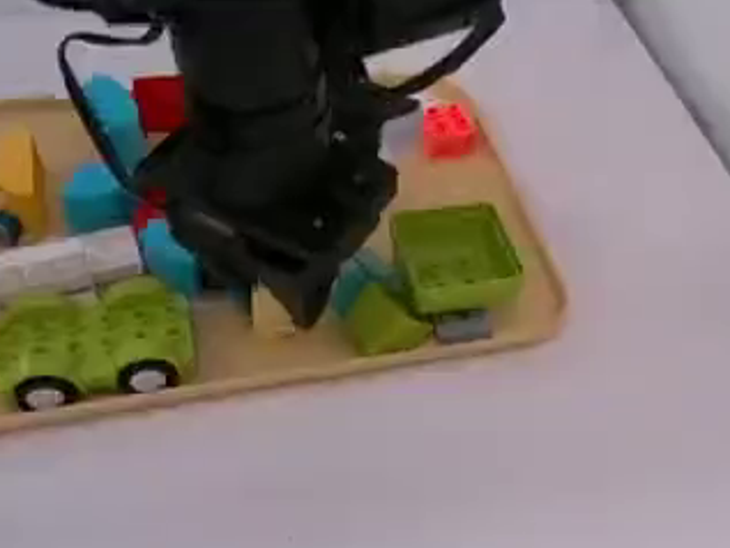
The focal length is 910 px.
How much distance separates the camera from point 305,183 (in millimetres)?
398

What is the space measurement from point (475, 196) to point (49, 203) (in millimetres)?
264

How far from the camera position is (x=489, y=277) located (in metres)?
0.503

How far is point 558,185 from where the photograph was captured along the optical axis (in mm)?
620

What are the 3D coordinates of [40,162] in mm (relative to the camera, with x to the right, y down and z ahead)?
(-196, -67, 592)

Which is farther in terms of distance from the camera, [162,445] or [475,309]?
[475,309]

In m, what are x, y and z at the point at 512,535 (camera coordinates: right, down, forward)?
(0.072, 0.128, 0.430)

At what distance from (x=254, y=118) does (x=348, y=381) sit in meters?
0.181

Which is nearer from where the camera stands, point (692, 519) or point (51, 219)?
point (692, 519)

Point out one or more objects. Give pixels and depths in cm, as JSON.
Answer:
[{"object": "wooden tray", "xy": [222, 387], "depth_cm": 48.0}, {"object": "green brick", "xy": [454, 256], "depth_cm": 51.2}]

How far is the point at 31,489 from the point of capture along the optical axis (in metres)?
0.448

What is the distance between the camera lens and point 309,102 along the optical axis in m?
0.370

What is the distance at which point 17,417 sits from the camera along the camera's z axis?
0.463 meters

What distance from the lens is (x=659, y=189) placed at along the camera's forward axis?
620 millimetres

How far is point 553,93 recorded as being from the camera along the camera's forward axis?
2.297 feet

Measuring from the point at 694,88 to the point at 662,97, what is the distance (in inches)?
1.75

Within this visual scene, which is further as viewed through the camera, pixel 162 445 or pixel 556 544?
pixel 162 445

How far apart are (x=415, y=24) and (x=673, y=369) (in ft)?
0.868
